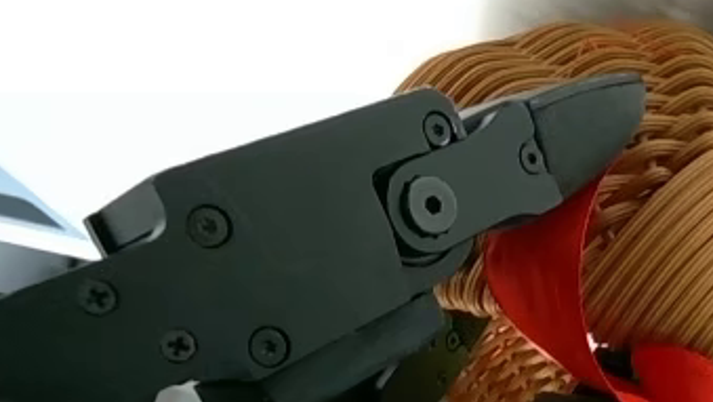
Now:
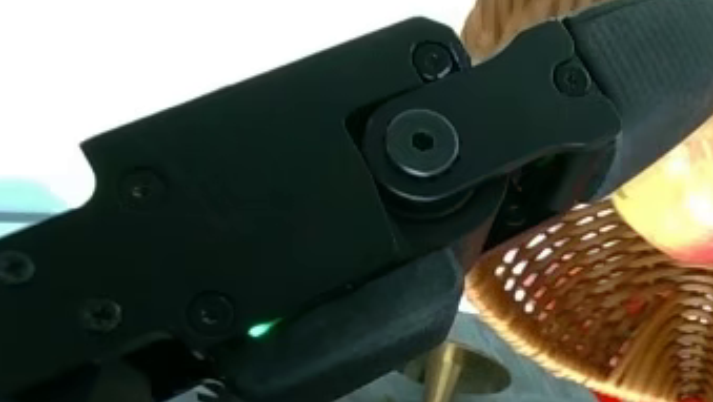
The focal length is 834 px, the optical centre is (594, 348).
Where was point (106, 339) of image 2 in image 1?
on the gripper
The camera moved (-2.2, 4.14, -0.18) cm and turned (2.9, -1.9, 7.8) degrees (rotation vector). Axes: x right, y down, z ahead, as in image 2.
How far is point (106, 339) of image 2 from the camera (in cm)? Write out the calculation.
In image 1: it moves with the camera, so can't triangulate
Estimated depth: about 6.9 cm
